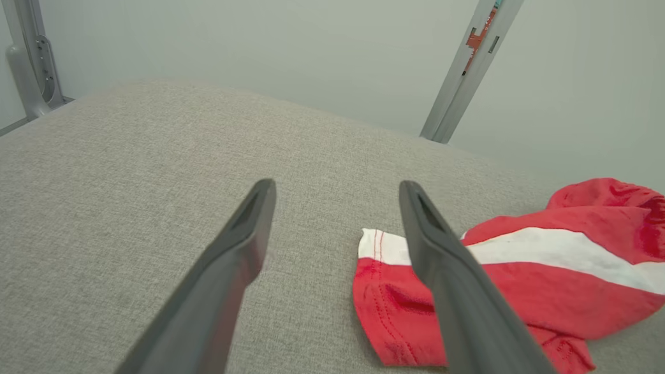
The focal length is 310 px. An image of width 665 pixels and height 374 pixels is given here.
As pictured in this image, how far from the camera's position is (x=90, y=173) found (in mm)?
243

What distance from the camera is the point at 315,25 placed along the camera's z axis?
2.120 ft

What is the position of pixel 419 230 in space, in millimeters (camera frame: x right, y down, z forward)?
(23, 12, 85)

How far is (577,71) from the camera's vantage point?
25.03 inches

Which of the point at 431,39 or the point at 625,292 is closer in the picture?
the point at 625,292

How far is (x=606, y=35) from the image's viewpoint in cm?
59.0

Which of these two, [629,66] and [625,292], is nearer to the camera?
[625,292]

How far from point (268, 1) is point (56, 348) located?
0.673m

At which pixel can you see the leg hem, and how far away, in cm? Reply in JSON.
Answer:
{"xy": [379, 254], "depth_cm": 22.6}

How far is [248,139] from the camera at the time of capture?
325 millimetres

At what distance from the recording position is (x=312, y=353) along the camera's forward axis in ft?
0.589

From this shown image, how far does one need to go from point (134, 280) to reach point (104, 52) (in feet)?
2.673

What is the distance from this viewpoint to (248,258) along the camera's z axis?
0.080 metres

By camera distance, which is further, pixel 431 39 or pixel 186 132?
pixel 431 39

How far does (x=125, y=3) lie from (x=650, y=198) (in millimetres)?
949

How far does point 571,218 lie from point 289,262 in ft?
0.709

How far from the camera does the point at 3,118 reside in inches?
25.36

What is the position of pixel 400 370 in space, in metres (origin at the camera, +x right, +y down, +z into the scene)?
(0.040, 0.107, 0.183)
